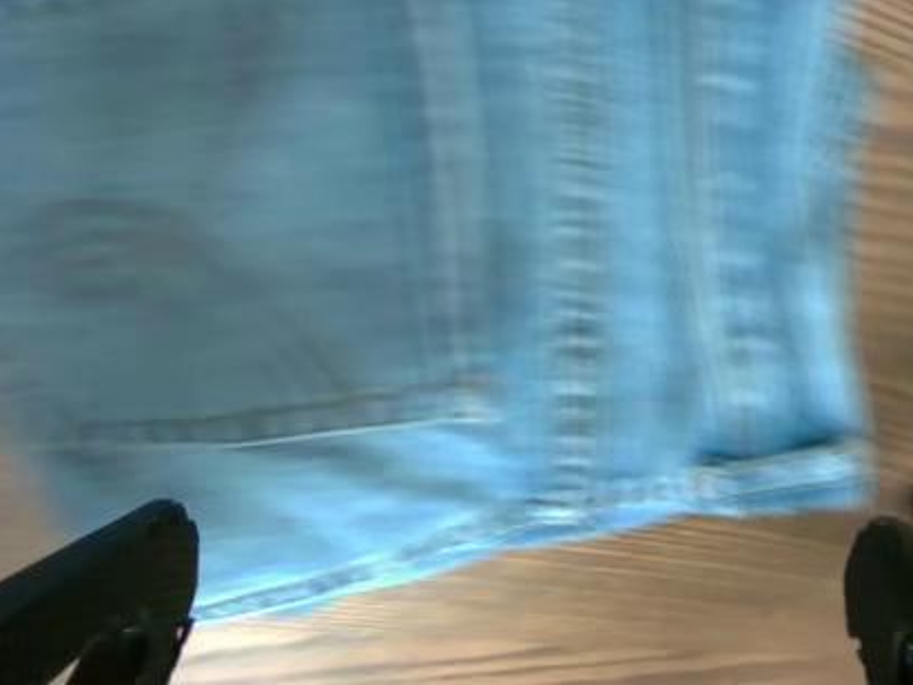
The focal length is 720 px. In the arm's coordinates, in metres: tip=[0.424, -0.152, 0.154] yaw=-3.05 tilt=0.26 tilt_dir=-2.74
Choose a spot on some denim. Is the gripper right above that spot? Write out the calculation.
Denim: pixel (360, 167)
Going straight down, the gripper lands at: (409, 217)
Error right in the picture: about -0.014 m
Error up in the picture: about 0.017 m
Picture right, in the arm's axes = (cos(yaw), sin(yaw)) = (cos(-3.05), sin(-3.05)) = (-0.996, -0.091)
Picture up, in the arm's axes = (-sin(yaw), cos(yaw)) = (0.091, -0.996)
Move = error right * picture right + error up * picture up = -0.014 * (-0.996, -0.091) + 0.017 * (0.091, -0.996) = (0.015, -0.016) m
New position = tip + move = (0.424, -0.152) + (0.015, -0.016) = (0.439, -0.168) m
Length of the move = sqrt(0.015^2 + (-0.016)^2) = 0.022 m
Lined up (within 0.02 m)? 0.022 >= 0.02, so no
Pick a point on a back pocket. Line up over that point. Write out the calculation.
Back pocket: pixel (182, 151)
Going straight down, the gripper lands at: (409, 217)
Error right in the picture: about -0.066 m
Error up in the picture: about 0.024 m
Picture right, in the arm's axes = (cos(yaw), sin(yaw)) = (cos(-3.05), sin(-3.05)) = (-0.996, -0.091)
Picture up, in the arm's axes = (-sin(yaw), cos(yaw)) = (0.091, -0.996)
Move = error right * picture right + error up * picture up = -0.066 * (-0.996, -0.091) + 0.024 * (0.091, -0.996) = (0.068, -0.018) m
New position = tip + move = (0.424, -0.152) + (0.068, -0.018) = (0.492, -0.170) m
Length of the move = sqrt(0.068^2 + (-0.018)^2) = 0.070 m
Lined up before moving (within 0.02 m)? 0.070 >= 0.02, so no
